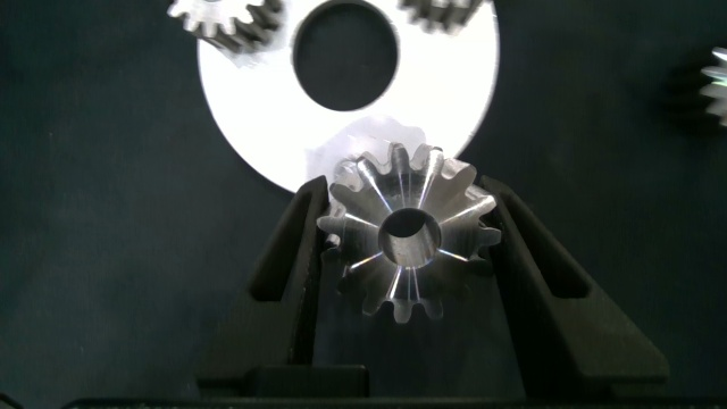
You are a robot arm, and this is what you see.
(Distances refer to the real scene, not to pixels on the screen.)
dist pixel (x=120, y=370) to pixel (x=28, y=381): 5.2 centimeters
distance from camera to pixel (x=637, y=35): 16.8 centimeters
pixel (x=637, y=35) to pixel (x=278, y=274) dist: 19.1 centimeters
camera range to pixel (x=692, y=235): 18.1 centimeters
